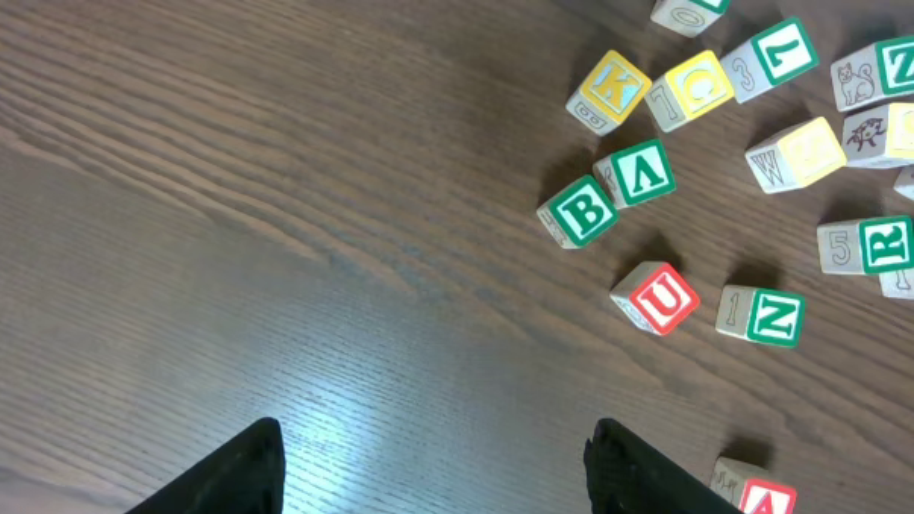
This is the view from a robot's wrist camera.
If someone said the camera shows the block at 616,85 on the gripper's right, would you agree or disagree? agree
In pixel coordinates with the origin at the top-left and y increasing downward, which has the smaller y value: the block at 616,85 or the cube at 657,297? the block
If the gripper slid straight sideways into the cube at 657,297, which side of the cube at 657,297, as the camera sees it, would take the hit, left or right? left
